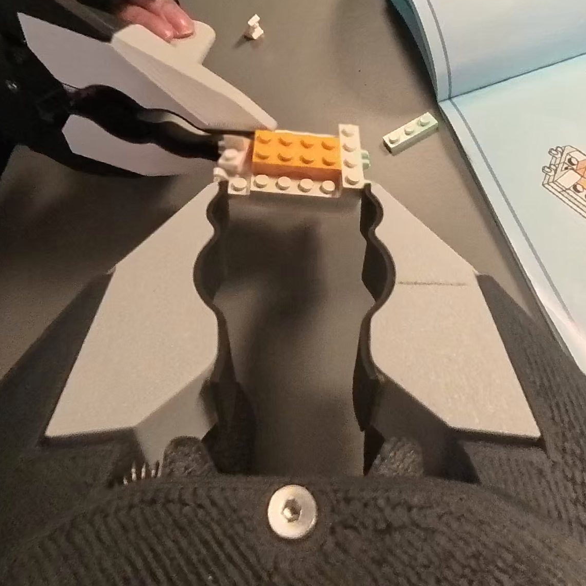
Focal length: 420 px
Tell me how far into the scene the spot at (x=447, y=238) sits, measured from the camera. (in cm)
16.1cm
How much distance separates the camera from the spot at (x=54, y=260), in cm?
21.9cm
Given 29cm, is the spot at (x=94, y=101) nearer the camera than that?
yes
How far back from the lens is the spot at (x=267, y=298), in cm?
17.6cm
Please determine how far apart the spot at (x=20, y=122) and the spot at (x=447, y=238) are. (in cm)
19.7cm
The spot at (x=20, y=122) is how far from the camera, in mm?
183mm
